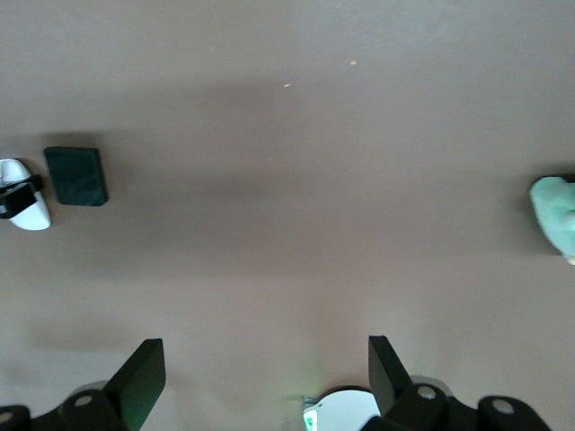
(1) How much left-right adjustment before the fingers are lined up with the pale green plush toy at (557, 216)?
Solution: Right 32.8 centimeters.
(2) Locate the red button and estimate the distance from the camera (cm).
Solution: Red button not found.
